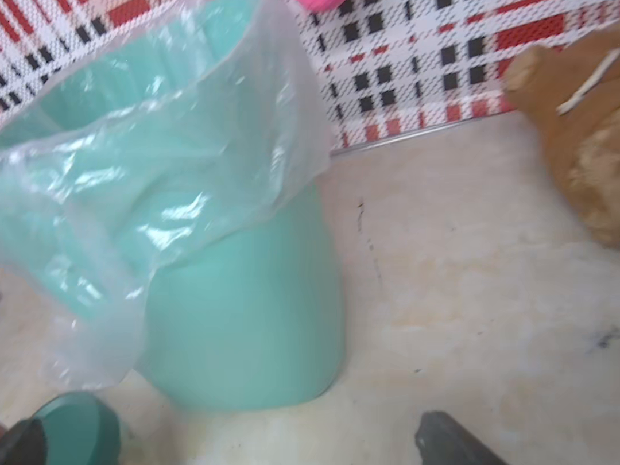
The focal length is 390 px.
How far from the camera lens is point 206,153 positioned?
0.17 m

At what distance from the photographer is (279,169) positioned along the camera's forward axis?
0.660ft

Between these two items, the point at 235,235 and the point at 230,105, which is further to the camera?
the point at 235,235

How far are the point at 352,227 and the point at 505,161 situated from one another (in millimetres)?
174

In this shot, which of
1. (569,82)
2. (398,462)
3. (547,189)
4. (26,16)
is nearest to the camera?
(398,462)

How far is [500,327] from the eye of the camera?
0.34 metres

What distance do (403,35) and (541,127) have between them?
0.23 m

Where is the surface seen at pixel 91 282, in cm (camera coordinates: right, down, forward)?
(-12.3, 2.6, 19.7)

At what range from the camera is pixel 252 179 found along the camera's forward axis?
0.619ft

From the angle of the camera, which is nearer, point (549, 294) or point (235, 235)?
point (235, 235)

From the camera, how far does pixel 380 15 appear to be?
20.60 inches

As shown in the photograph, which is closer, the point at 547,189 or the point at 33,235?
the point at 33,235

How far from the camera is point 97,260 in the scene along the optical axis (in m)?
0.19

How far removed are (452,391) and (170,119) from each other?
27.1 centimetres

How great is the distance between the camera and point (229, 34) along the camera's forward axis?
1.034 ft

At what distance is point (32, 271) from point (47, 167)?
3.36 inches

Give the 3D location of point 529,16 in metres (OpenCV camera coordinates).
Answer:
(0.249, -0.239, 0.521)

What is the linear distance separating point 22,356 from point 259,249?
0.47m

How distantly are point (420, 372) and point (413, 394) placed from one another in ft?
0.06

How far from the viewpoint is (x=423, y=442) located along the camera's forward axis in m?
0.10

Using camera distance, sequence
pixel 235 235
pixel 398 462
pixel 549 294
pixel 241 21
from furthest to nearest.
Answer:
pixel 549 294 → pixel 241 21 → pixel 398 462 → pixel 235 235

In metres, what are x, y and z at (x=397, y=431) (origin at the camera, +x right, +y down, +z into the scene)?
(0.059, 0.134, 0.299)

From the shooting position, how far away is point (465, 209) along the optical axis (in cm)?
43.9
